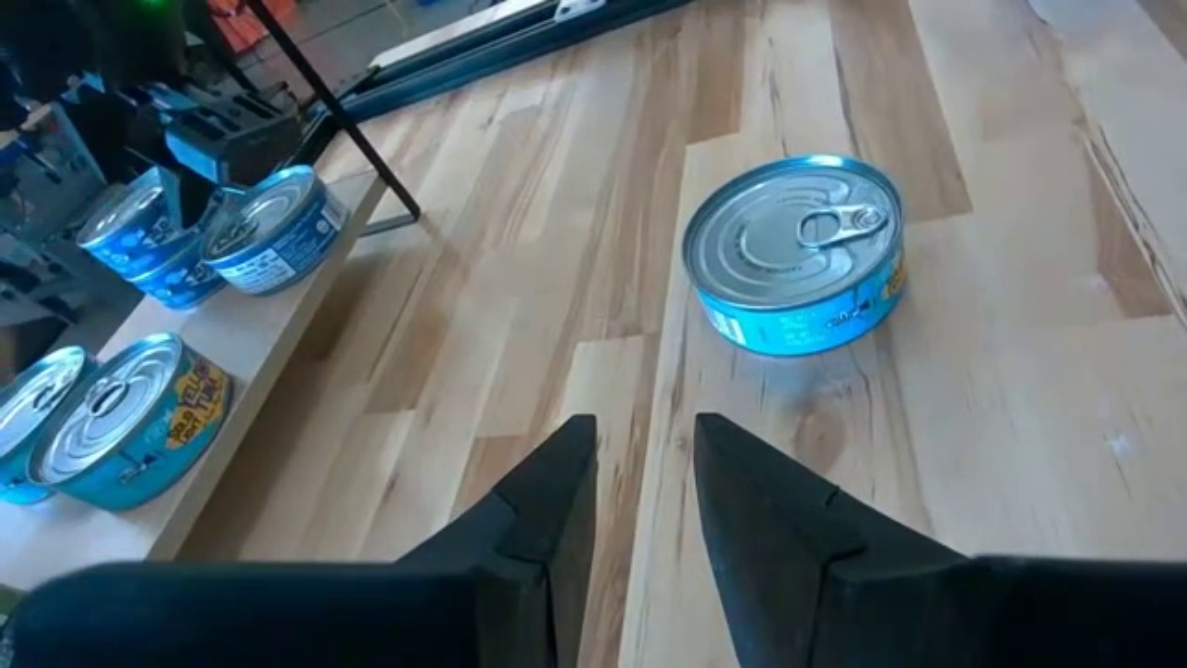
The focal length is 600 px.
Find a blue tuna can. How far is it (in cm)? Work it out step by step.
Pixel: (796, 251)
Opposite edges: (683, 255), (902, 255)
Size in pixels = 902 - 683 = 219 px
Physical size ≈ 8.2 cm
Distance from the camera = focal length * physical size / size in pixels = 600 * 8.2 / 219 = 22.5 cm
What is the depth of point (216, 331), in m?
0.363
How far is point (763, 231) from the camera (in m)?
0.242
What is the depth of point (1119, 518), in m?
0.164
